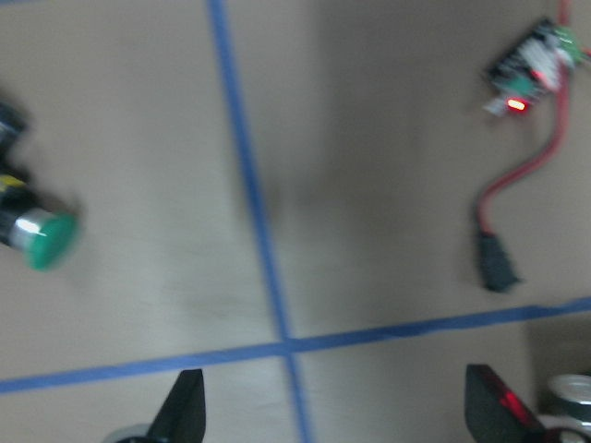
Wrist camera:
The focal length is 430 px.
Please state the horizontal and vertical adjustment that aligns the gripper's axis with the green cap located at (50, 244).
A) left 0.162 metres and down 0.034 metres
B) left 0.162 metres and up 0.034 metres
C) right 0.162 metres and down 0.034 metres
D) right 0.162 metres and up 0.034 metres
B) left 0.162 metres and up 0.034 metres
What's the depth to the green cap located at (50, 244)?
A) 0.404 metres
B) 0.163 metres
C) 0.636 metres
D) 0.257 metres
D) 0.257 metres
